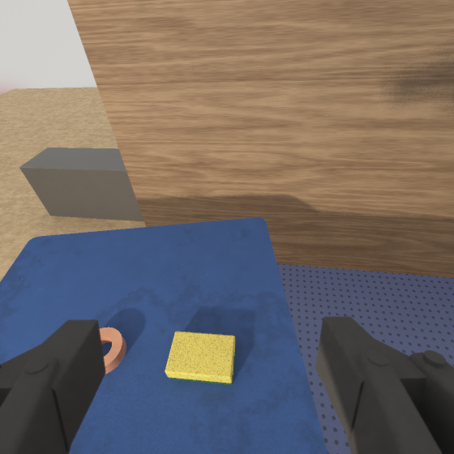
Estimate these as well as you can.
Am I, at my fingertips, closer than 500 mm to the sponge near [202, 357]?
yes

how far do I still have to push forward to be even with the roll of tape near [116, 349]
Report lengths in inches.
Approx. 9.4 in.

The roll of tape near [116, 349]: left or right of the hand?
It's left for the roll of tape near [116, 349].

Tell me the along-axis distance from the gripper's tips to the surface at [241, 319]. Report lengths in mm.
278 mm or so.

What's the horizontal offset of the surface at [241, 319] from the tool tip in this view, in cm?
I'd say 4.1 cm right.

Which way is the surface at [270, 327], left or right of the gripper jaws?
The surface at [270, 327]? right.

